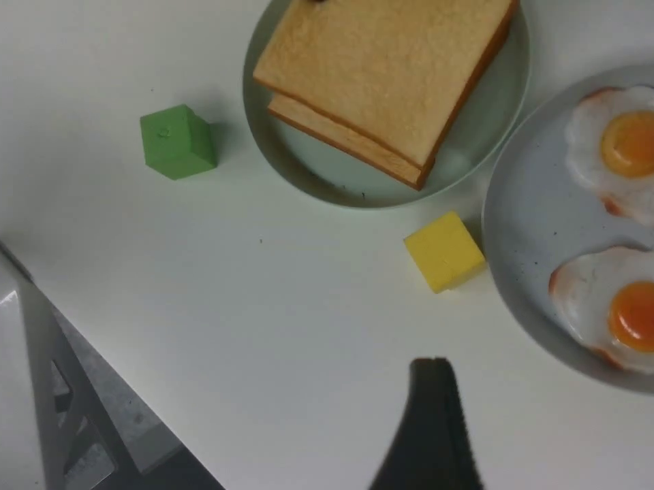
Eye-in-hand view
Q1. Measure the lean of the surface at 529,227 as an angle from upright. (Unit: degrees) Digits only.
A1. 88

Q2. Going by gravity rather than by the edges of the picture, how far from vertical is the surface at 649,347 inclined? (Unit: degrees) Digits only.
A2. 71

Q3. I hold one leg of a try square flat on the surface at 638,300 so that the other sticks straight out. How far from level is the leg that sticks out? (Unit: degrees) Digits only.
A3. 83

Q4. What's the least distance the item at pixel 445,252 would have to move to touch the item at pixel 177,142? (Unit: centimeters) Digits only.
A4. 15.1

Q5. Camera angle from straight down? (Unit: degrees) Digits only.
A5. 19

